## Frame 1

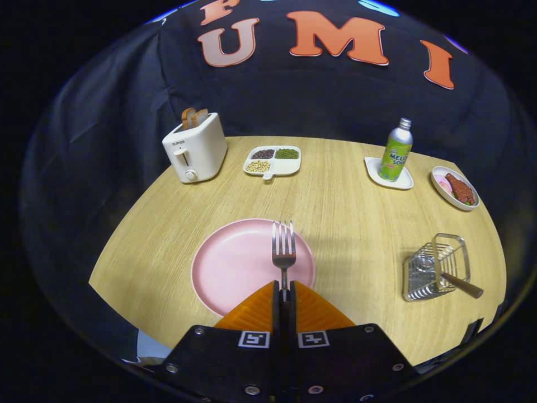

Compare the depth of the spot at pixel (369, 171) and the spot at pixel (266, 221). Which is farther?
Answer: the spot at pixel (369, 171)
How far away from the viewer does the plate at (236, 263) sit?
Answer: 11.6 inches
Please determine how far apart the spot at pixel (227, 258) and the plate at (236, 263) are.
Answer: 0.7 inches
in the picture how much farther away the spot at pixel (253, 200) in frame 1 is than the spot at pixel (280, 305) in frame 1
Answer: 12.7 inches
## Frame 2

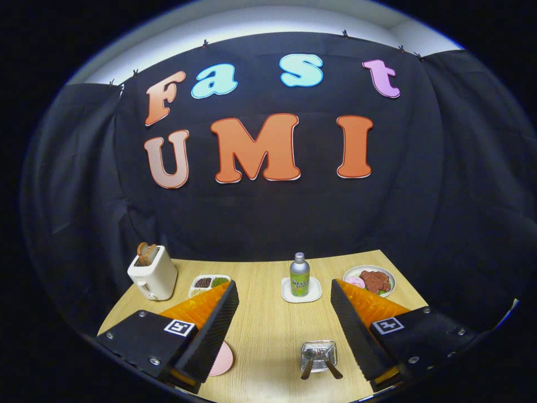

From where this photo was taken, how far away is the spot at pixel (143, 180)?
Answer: 32.5 inches
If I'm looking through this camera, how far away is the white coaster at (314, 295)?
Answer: 20.3 inches
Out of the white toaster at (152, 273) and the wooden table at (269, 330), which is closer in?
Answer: the wooden table
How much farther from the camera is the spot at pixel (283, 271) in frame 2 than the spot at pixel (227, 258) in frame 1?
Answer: 15.0 inches
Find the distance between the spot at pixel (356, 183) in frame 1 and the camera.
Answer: 16.6 inches
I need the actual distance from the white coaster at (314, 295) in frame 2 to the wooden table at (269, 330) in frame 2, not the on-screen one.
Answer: 8.0 inches
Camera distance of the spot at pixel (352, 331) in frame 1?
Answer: 2.2 inches
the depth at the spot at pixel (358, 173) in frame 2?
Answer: 26.5 inches
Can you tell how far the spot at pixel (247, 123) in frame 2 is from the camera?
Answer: 26.0 inches
